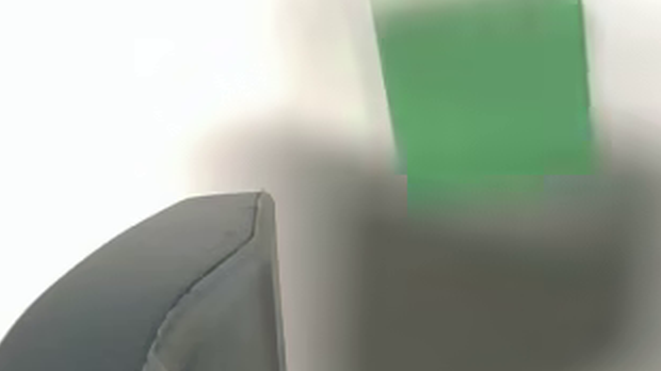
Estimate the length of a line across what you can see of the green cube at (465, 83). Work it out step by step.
True size ≈ 4.0 cm
Opposite edges: (387, 97), (587, 63)
Size in the image = √((587 − 387)² + (97 − 63)²) = 203 px
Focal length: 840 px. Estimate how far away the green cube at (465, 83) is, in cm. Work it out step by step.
Depth = focal length × true size / size in the image = 840 × 4.0 / 203 = 16.6 cm
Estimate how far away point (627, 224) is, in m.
0.216
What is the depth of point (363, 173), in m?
0.219
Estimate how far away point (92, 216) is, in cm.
23.3
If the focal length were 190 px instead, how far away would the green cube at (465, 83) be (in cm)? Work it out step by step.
Depth = focal length × true size / size in the image = 190 × 4.0 / 203 = 3.7 cm
